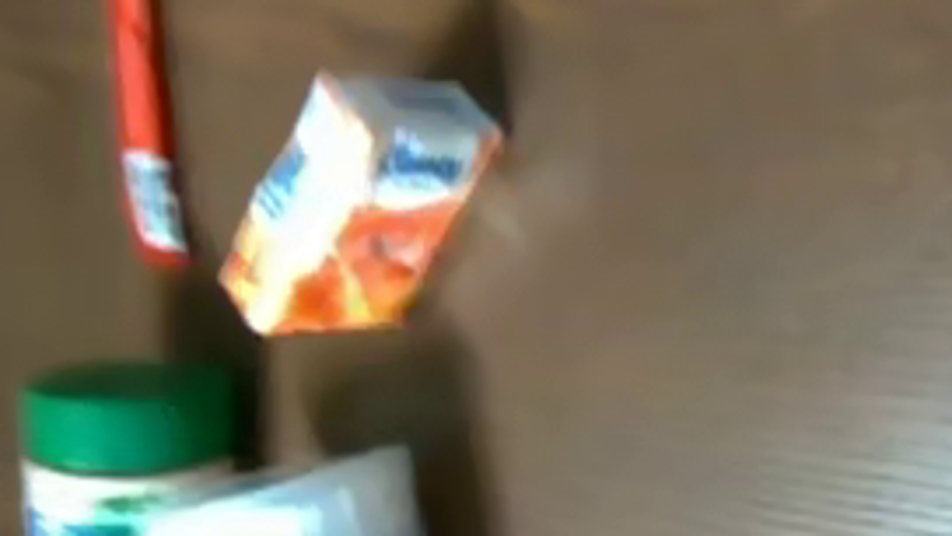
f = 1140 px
If the jar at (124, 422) started tipping sideways toward the small orange packet at (393, 145), which side of the jar, left or right as the camera sees it, would need a brace?
Right.
If a bug swapped left and right in a detector, which object would it wrongly call the left one, the small orange packet at (393, 145) or the jar?
The small orange packet.
